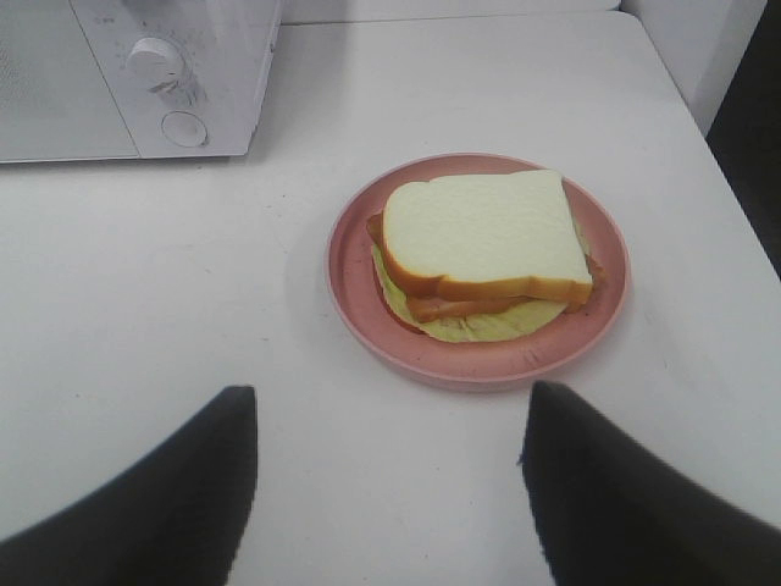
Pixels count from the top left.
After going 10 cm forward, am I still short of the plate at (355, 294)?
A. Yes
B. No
A
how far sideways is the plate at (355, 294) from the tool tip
Left: 19 mm.
